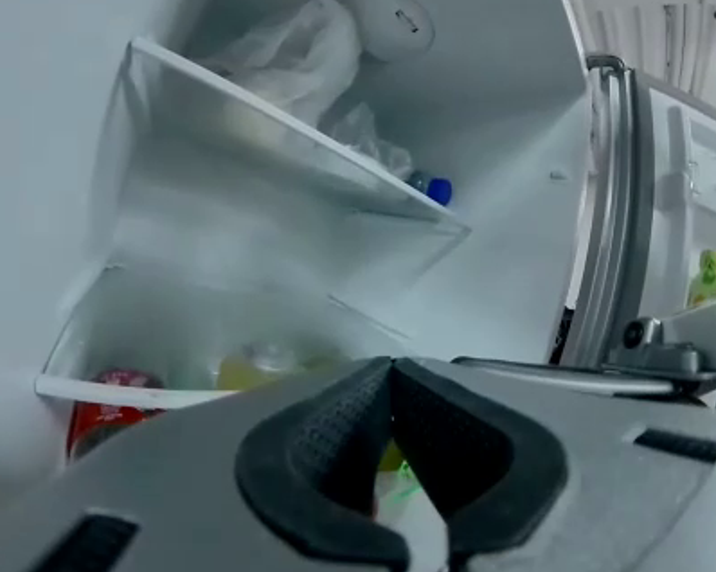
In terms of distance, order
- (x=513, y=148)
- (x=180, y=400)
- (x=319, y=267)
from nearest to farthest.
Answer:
1. (x=180, y=400)
2. (x=513, y=148)
3. (x=319, y=267)

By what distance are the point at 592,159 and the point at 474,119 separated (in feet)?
0.660

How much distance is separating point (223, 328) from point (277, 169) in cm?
28.6

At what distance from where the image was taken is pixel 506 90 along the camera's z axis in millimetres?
292

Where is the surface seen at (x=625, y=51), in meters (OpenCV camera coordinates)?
(1.811, -1.528, 0.871)

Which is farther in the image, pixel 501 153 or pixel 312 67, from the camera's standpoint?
pixel 501 153

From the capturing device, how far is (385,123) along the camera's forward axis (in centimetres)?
50.0

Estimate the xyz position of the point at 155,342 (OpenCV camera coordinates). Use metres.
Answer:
(-0.319, 0.099, 0.394)

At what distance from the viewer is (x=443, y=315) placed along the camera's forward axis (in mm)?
391

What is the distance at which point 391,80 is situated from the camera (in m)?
0.359

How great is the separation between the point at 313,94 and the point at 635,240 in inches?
16.32

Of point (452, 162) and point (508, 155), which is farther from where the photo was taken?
point (452, 162)

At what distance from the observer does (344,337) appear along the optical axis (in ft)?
1.754

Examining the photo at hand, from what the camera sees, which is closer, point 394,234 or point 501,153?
point 501,153

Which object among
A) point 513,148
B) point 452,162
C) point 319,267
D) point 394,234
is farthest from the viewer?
point 319,267

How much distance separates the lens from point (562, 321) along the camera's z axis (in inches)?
10.79

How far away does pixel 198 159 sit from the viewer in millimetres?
367

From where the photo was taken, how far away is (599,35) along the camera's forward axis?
866 millimetres

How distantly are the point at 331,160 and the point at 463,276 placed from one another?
239 millimetres

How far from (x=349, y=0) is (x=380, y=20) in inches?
1.76

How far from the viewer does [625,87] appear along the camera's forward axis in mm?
193

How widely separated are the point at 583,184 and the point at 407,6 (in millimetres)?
307

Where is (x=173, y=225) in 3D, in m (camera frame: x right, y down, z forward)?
(-0.286, -0.081, 0.379)
